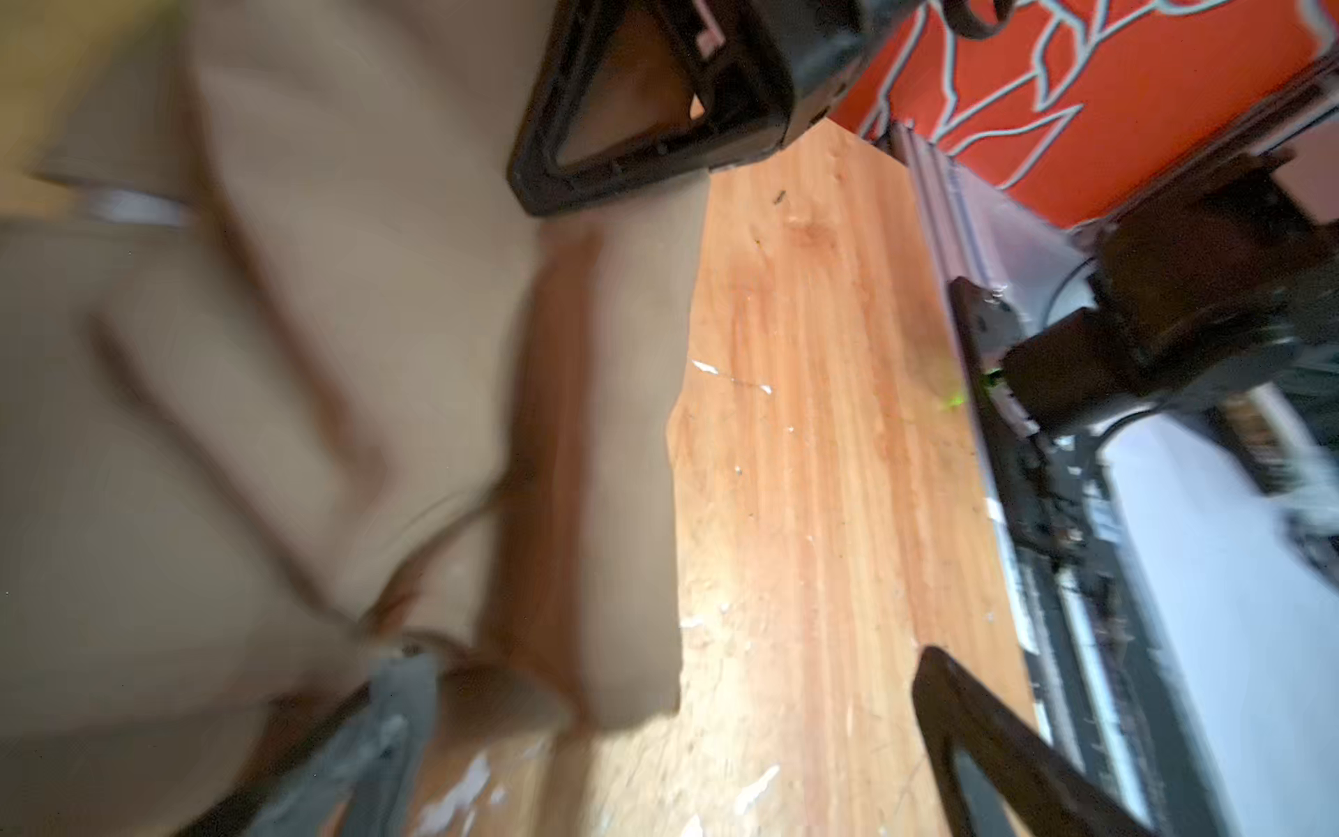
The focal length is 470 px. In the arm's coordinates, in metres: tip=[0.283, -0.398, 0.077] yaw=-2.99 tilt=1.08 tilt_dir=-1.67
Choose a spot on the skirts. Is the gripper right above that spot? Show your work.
Skirts: pixel (289, 363)
Where the gripper would land: (591, 685)
Error right in the picture: about -0.089 m
Error up in the picture: about 0.057 m
Picture right, in the arm's axes = (cos(yaw), sin(yaw)) = (cos(-2.99), sin(-2.99)) = (-0.989, -0.151)
Picture up, in the arm's axes = (-sin(yaw), cos(yaw)) = (0.151, -0.989)
Move = error right * picture right + error up * picture up = -0.089 * (-0.989, -0.151) + 0.057 * (0.151, -0.989) = (0.097, -0.043) m
Target = tip + move = (0.283, -0.398) + (0.097, -0.043) = (0.380, -0.441) m
Length of the move = sqrt(0.097^2 + (-0.043)^2) = 0.106 m
Lined up (within 0.02 m)? 0.106 >= 0.02, so no
